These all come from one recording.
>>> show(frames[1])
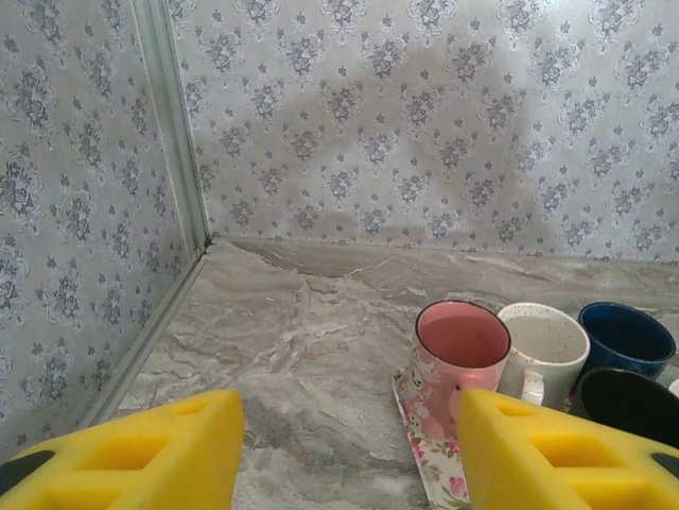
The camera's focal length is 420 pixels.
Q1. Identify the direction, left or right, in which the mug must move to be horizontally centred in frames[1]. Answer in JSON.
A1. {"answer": "left"}

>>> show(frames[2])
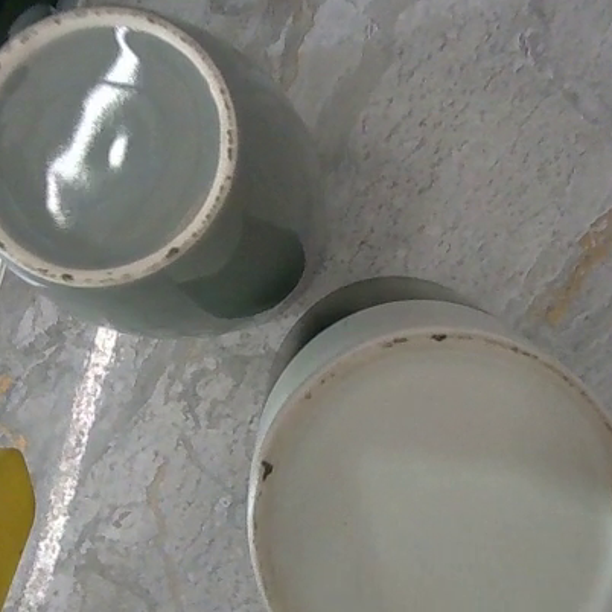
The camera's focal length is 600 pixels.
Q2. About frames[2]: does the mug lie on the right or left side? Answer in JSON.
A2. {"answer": "left"}

